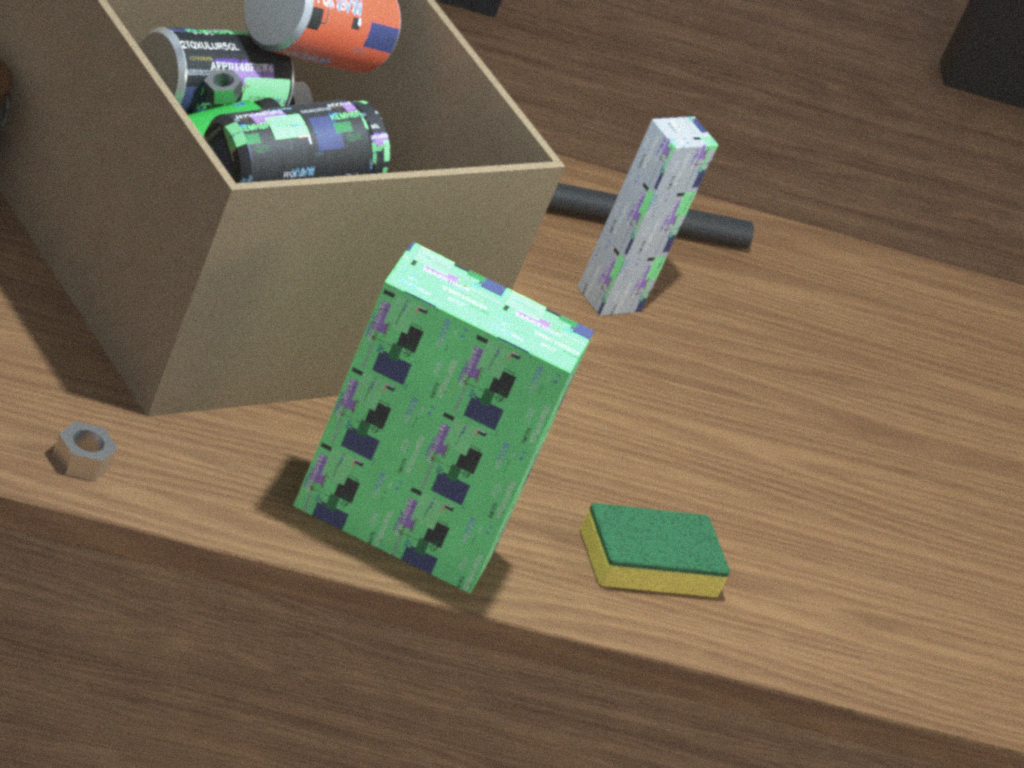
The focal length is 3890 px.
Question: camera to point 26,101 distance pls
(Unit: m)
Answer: 3.04

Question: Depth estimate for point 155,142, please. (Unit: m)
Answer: 2.89

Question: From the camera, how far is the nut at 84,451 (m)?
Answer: 2.84

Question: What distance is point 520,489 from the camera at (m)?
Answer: 2.88

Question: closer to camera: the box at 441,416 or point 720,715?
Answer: box at 441,416

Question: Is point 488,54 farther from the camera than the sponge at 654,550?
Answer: Yes

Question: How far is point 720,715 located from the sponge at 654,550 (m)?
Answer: 1.45

